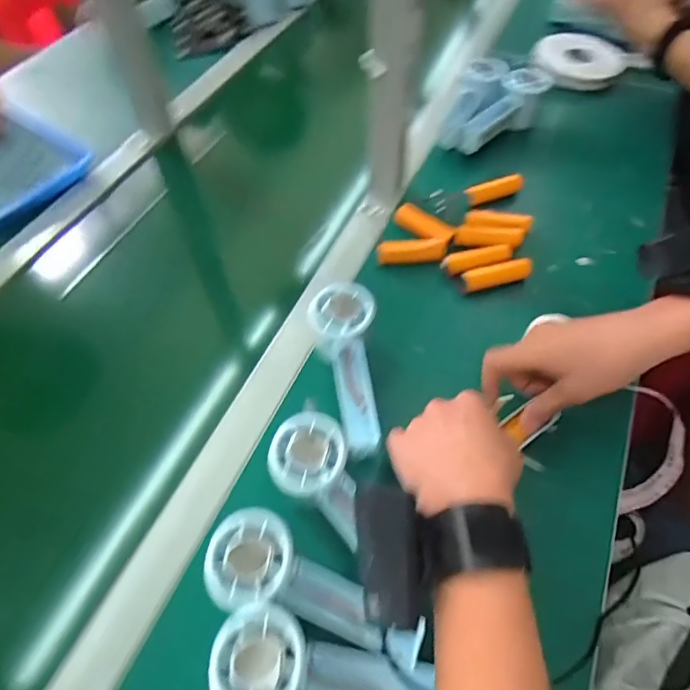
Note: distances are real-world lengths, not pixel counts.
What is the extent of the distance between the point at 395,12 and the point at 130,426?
1315 millimetres

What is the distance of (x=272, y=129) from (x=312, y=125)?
129 millimetres

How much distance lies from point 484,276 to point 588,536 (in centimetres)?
26.0

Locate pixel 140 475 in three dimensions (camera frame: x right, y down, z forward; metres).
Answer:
(-0.486, 0.312, 1.137)

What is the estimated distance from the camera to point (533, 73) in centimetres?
65.1

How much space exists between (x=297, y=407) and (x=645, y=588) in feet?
1.061

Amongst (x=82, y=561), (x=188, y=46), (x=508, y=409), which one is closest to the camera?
(x=508, y=409)

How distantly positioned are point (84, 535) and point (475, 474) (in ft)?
3.507

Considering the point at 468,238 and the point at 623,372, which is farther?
the point at 468,238

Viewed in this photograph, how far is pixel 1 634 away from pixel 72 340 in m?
0.575

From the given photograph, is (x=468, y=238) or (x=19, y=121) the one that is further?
(x=19, y=121)

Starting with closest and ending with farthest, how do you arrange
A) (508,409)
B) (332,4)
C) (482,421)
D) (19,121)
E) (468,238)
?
(482,421) < (508,409) < (468,238) < (19,121) < (332,4)

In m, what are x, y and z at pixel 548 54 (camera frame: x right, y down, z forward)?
(0.319, -0.456, 0.748)

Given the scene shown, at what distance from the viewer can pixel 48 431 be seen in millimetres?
1027

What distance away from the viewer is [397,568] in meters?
0.250

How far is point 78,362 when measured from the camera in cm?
103.5

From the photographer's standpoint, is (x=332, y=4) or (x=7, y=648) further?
(x=332, y=4)

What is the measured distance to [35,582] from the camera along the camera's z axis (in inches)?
38.21

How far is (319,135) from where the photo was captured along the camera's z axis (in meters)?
1.539

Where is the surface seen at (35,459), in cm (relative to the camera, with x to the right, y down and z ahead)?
(-65.6, 24.3, 101.2)

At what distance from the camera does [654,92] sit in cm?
73.2

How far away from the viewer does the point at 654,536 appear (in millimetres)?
445

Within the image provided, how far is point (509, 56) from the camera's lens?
2.595 feet
